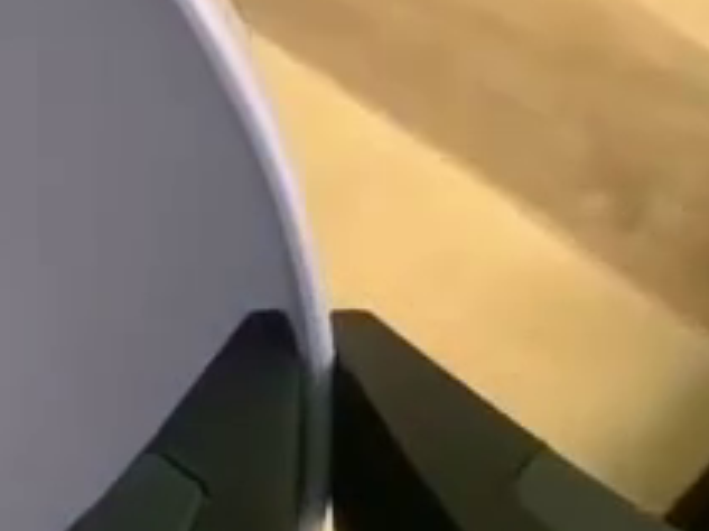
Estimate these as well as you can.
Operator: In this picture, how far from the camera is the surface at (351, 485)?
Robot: The surface at (351, 485) has a depth from the camera of 3.5 in.
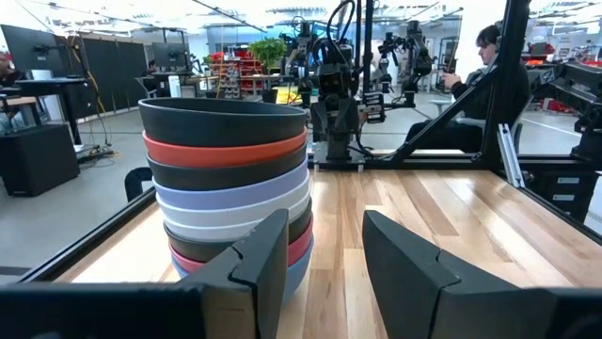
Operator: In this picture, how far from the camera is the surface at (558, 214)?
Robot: The surface at (558, 214) has a depth from the camera of 20.4 in.
